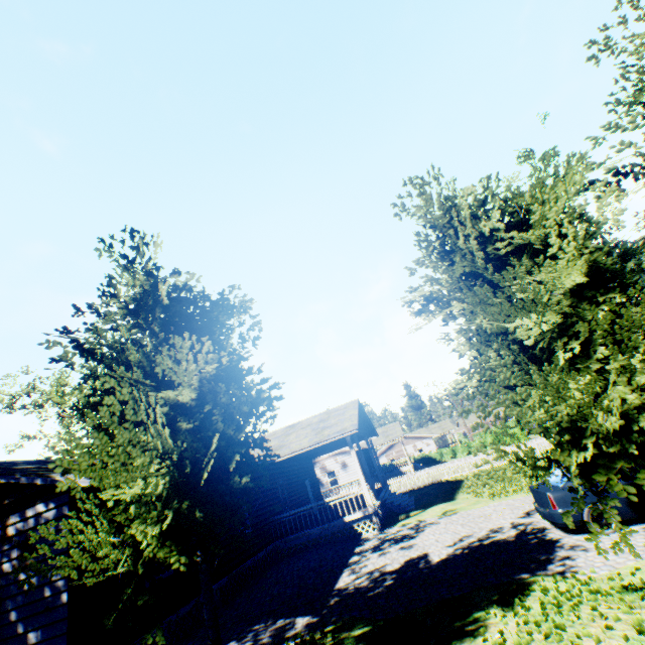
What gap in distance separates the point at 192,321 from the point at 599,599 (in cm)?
846

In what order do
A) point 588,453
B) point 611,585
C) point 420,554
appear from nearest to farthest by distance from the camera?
point 588,453, point 611,585, point 420,554

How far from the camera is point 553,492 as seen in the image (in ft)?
28.2

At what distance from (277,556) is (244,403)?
13563 millimetres

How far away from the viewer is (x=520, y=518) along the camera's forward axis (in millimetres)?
10906

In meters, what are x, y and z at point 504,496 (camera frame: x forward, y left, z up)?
(14.77, -8.33, -7.96)

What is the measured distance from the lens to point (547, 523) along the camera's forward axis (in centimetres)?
974

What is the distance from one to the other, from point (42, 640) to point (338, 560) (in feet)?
26.9

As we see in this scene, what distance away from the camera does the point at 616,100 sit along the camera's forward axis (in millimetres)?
6426

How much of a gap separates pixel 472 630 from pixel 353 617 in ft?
9.26

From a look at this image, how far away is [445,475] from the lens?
26.6 meters

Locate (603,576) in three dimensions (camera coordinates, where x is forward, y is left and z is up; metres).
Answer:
(6.07, -5.29, -4.79)

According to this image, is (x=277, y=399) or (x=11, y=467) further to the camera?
(x=11, y=467)

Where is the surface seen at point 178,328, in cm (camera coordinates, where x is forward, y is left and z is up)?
(623, 278, -11)

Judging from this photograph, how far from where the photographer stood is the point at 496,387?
4.98 m

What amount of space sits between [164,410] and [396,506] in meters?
15.9

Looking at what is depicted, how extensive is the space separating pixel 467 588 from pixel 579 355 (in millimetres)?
6085

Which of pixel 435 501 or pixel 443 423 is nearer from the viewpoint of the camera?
pixel 435 501

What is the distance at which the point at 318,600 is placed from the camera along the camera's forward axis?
843 centimetres

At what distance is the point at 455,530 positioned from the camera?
37.6 ft

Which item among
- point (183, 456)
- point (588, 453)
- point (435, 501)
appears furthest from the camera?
point (435, 501)

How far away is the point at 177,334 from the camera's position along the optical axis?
638 centimetres

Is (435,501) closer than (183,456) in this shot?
No
